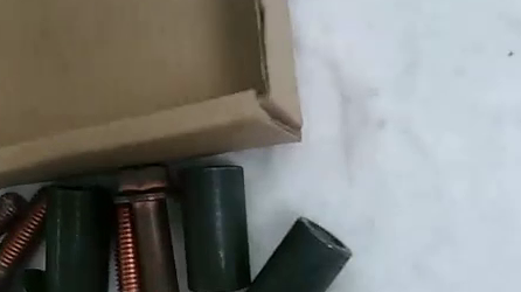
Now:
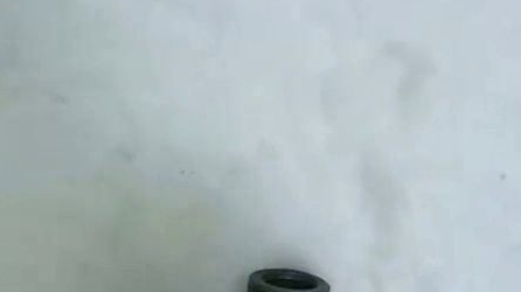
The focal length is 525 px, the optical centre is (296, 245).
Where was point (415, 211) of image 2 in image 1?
out of view
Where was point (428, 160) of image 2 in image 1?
out of view
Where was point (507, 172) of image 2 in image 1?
out of view
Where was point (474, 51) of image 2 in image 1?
out of view
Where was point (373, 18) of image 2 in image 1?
out of view
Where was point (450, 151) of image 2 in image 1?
out of view
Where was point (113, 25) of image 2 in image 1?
out of view
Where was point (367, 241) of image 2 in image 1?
out of view
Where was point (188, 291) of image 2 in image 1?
out of view
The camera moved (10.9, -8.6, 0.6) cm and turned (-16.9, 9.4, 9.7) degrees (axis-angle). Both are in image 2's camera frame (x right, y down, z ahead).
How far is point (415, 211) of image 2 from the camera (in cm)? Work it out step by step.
In image 1: out of view, so can't triangulate
Depth by eye ≈ 11.2 cm
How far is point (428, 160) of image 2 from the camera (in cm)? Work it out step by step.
In image 1: out of view, so can't triangulate
Depth by eye ≈ 10.7 cm
